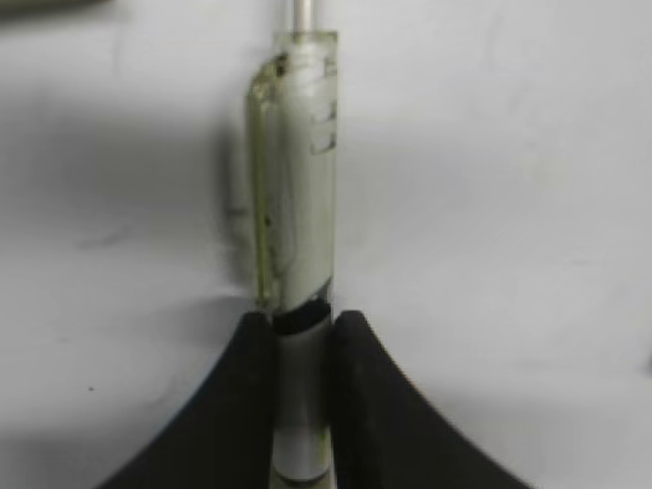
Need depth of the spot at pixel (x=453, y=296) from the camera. 0.129 m.
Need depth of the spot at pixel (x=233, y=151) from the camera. 0.114 m.
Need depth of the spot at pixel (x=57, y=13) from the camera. 0.103 m.
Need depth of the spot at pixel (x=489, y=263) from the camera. 0.127 m.
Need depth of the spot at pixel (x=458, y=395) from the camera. 0.137 m.
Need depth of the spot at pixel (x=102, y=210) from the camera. 0.115 m.
